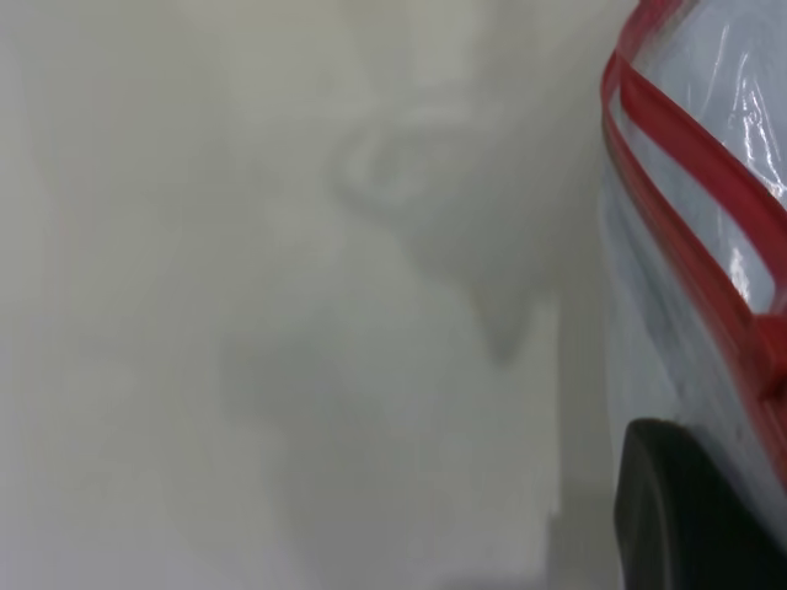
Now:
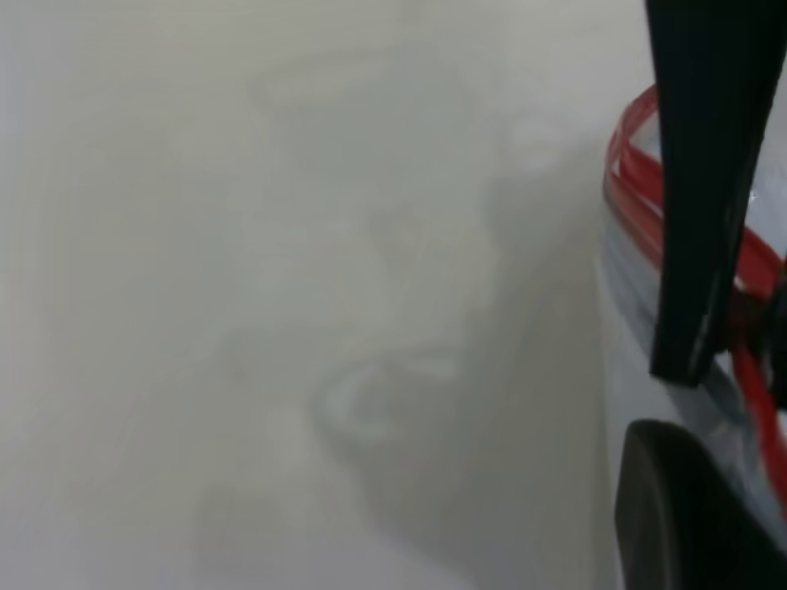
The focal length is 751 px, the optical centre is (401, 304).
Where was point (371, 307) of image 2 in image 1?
[347, 86]
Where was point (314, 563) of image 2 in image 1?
[341, 342]
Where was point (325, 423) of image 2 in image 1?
[324, 213]
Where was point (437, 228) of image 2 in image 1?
out of view
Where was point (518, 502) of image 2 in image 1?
[526, 248]
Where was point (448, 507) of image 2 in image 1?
[458, 267]
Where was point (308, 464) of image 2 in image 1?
[316, 254]
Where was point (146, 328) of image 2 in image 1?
[127, 156]
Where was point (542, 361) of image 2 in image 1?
[533, 104]
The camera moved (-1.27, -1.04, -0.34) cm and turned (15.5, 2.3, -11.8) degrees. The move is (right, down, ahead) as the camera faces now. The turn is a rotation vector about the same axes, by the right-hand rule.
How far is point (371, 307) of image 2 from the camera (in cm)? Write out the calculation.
Match in image 1: (347, 86)
Lens distortion: small
Corrected for the turn = (347, 86) rotated by (-15.5, -2.3, 11.8) degrees = (343, 284)
Disparity in x = 343 - 371 = -28 px
Pixels from centre = 343 - 401 = -58 px
Depth = (focal length * move right - pixels from centre * move ahead) / disparity = (751 * (-1.27) - (-58) * (-0.34)) / (-28) = (-953.77 - 19.72) / (-28) = -973.49 / (-28) = 34.8 cm
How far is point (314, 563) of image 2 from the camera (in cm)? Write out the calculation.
Match in image 1: (341, 342)
Lens distortion: small
Corrected for the turn = (341, 342) rotated by (-15.5, -2.3, 11.8) degrees = (278, 535)
Disparity in x = 278 - 314 = -36 px
Pixels from centre = 278 - 401 = -123 px
Depth = (focal length * move right - pixels from centre * move ahead) / disparity = (751 * (-1.27) - (-123) * (-0.34)) / (-36) = (-953.77 - 41.82) / (-36) = -995.59 / (-36) = 27.7 cm
